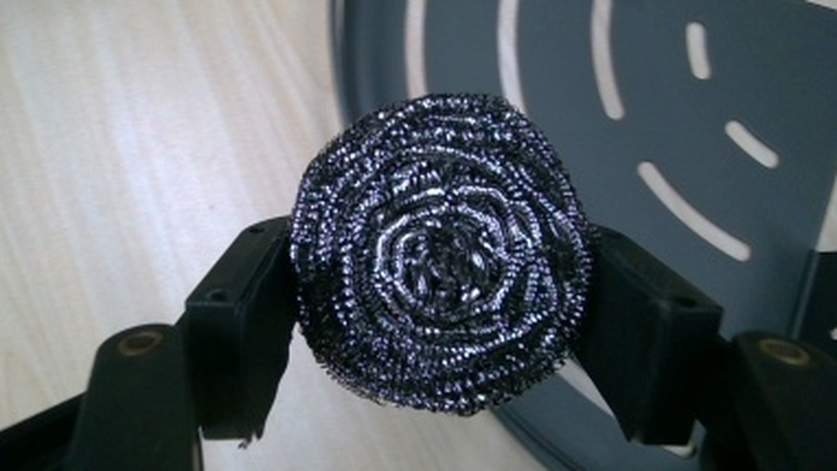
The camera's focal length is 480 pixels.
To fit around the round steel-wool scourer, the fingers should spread 46 millimeters.
